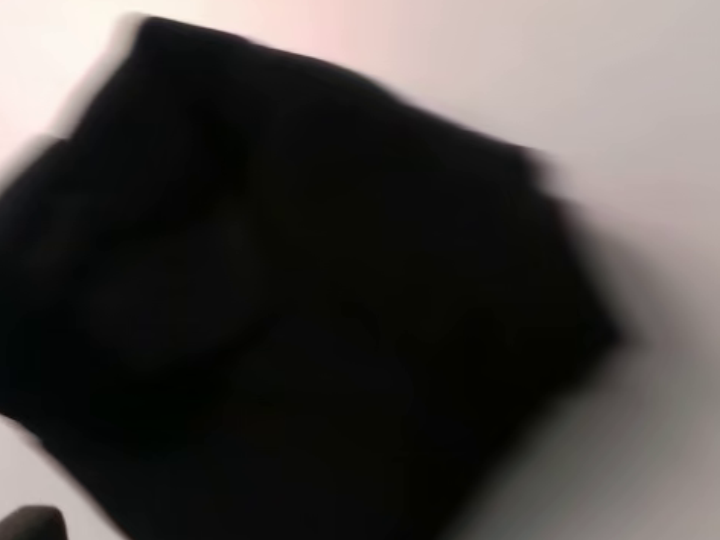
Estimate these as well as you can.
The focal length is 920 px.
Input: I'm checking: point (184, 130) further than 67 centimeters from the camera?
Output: no
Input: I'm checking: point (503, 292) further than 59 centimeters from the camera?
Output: no
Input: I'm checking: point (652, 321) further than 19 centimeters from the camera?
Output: yes
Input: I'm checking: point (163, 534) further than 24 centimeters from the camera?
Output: yes
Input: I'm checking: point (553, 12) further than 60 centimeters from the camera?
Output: no
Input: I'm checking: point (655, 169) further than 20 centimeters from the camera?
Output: yes
